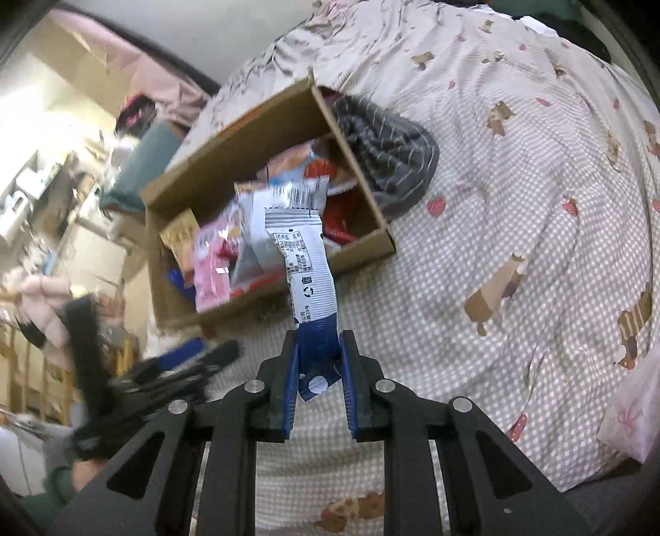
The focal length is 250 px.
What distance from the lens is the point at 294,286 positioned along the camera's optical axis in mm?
113

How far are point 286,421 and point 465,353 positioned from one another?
17.7cm

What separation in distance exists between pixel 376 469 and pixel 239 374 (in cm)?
20.2

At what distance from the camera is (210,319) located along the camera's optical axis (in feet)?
1.020

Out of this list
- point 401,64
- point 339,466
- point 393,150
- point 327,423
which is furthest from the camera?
point 401,64

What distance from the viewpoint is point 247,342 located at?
306 millimetres

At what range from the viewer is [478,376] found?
172 millimetres

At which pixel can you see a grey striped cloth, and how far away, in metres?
[388, 153], 0.276 metres

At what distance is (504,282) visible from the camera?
0.600 feet

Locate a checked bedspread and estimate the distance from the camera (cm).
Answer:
[495, 248], 19.6 cm

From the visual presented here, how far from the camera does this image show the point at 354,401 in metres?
0.071

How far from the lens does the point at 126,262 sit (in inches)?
88.01

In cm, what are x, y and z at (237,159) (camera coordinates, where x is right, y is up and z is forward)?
(-11.1, 15.5, 30.7)

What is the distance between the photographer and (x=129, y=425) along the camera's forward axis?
116 mm

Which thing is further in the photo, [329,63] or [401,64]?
[329,63]

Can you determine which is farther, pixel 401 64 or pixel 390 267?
pixel 401 64

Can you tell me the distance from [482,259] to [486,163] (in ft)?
0.411

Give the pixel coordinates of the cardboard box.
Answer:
[264,124]

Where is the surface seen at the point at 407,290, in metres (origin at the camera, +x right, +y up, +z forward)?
(0.085, -0.016, 0.236)

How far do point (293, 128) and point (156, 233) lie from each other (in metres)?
0.242
